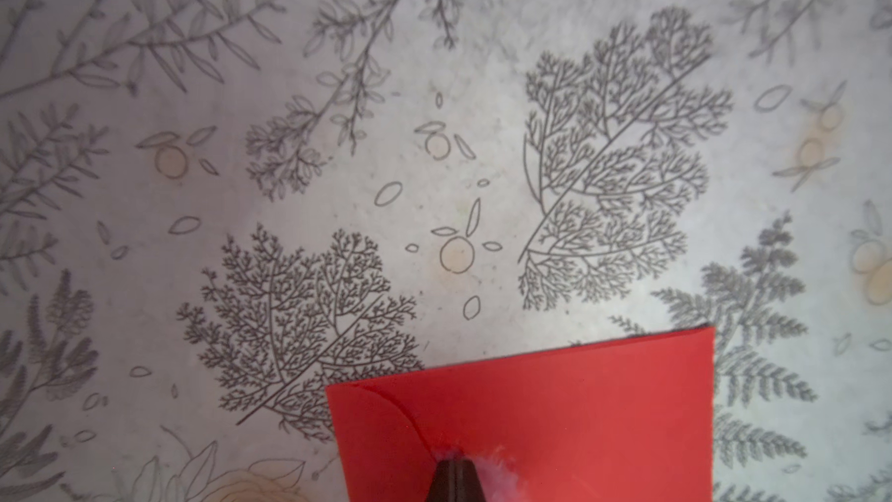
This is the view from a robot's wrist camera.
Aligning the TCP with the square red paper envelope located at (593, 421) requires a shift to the right.
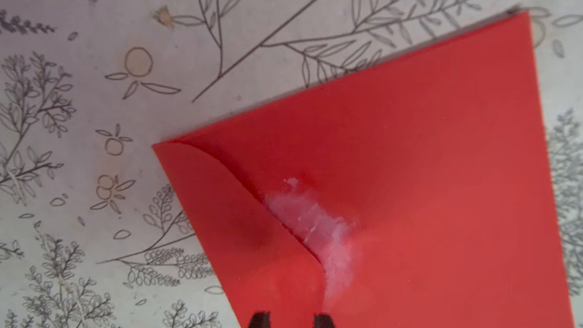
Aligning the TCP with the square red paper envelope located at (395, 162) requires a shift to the right.
